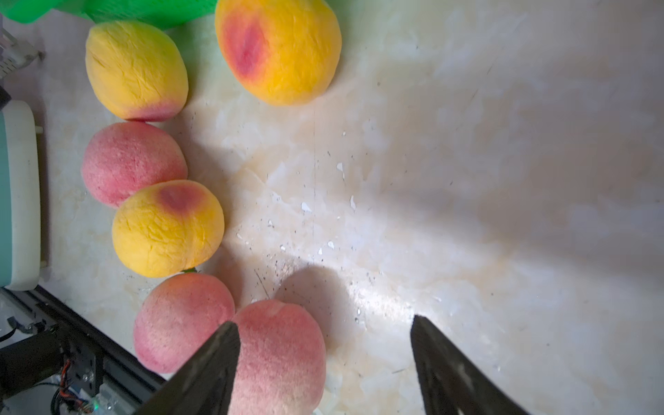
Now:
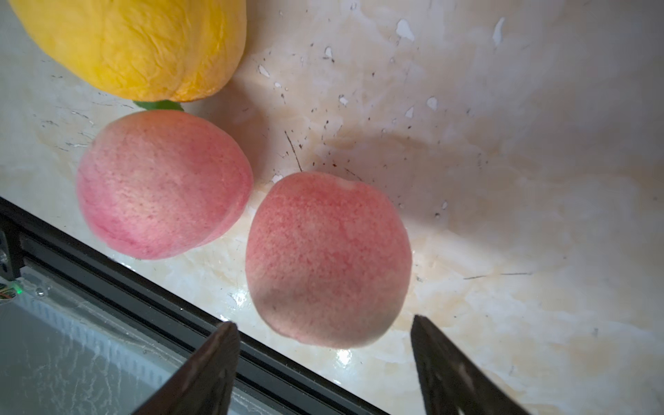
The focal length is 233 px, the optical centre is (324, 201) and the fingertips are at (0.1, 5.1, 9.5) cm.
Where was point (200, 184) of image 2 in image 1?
[193, 321]
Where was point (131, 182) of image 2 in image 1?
[156, 326]
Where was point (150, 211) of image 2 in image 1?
[164, 342]
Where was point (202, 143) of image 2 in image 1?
[197, 294]
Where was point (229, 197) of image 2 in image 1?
[212, 325]
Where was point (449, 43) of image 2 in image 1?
[329, 211]
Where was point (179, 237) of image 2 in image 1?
[181, 356]
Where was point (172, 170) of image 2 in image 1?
[177, 315]
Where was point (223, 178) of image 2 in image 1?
[208, 313]
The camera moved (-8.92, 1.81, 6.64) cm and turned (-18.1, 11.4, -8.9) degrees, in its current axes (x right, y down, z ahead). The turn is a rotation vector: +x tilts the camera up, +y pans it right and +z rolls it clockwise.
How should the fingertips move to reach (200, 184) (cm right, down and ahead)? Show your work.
Match in image 1: (193, 321)
Lens distortion: small
With the camera's turn undone = (193, 321) rotated by (18.1, -11.4, 8.9) degrees = (128, 224)
Shift in x = 128 − 200 = -72 px
Pixels from centre = 128 − 324 = -196 px
Depth = (focal length × move right − pixels from centre × move ahead) ÷ shift = (233 × (-8.92) − (-196) × 6.64) ÷ (-72) = (-2078.36 − (-1301.44)) ÷ (-72) = -776.92 ÷ (-72) = 10.8 cm
Right of the camera = (x − centre x) × depth ÷ focal length = (200 − 324) × 10.8 ÷ 233 = -5.7 cm
Down from the camera = (y − centre y) × depth ÷ focal length = (184 − 201) × 10.8 ÷ 233 = -0.8 cm
Offset = (right, down, depth) − fingertips = (-5.7, -0.8, 10.8) − (0.1, 5.1, 9.5) = (-5.8, -5.9, 1.3) cm
Between the fingers? no
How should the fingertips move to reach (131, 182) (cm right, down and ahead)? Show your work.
Match in image 1: (156, 326)
Lens distortion: small
With the camera's turn undone = (156, 326) rotated by (18.1, -11.4, 8.9) degrees = (82, 225)
Shift in x = 82 − 131 = -49 px
Pixels from centre = 82 − 324 = -242 px
Depth = (focal length × move right − pixels from centre × move ahead) ÷ shift = (233 × (-8.92) − (-242) × 6.64) ÷ (-49) = (-2078.36 − (-1606.88)) ÷ (-49) = -471.48 ÷ (-49) = 9.6 cm
Right of the camera = (x − centre x) × depth ÷ focal length = (131 − 324) × 9.6 ÷ 233 = -8.0 cm
Down from the camera = (y − centre y) × depth ÷ focal length = (182 − 201) × 9.6 ÷ 233 = -0.8 cm
Offset = (right, down, depth) − fingertips = (-8.0, -0.8, 9.6) − (0.1, 5.1, 9.5) = (-8.1, -5.9, 0.1) cm
Between the fingers? no
